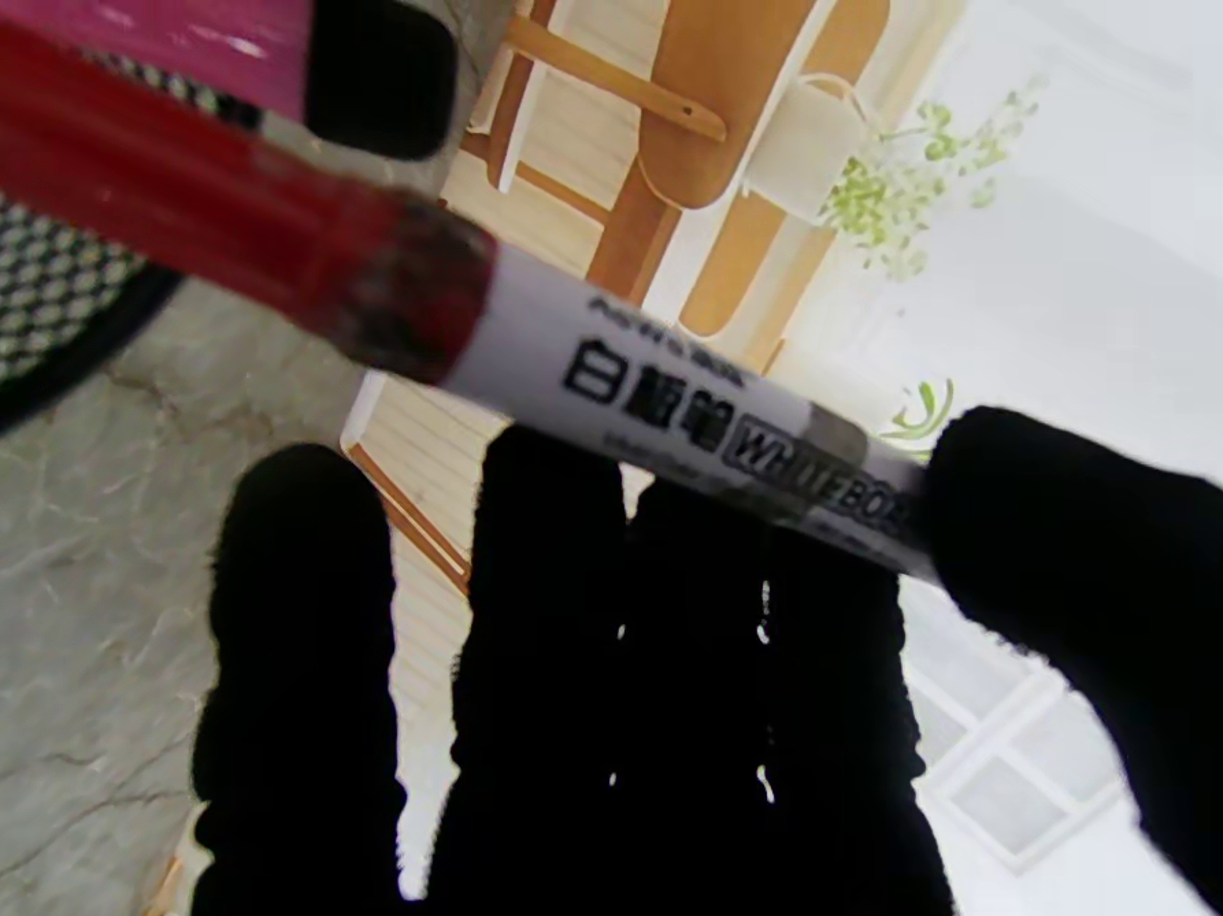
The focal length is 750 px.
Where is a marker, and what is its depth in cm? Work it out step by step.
Location: (386, 275)
Opposite edges: (405, 375), (469, 223)
Apparent size = sqrt((469 - 405)^2 + (375 - 223)^2) = 165 px
Physical size: about 1.2 cm
Distance from the camera = focal length * physical size / apparent size = 750 * 1.2 / 165 = 5.5 cm
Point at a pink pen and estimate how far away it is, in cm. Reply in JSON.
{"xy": [344, 63], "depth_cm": 8.0}
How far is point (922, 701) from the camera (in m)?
0.324
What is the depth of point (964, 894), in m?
0.330
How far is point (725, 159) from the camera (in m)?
0.301
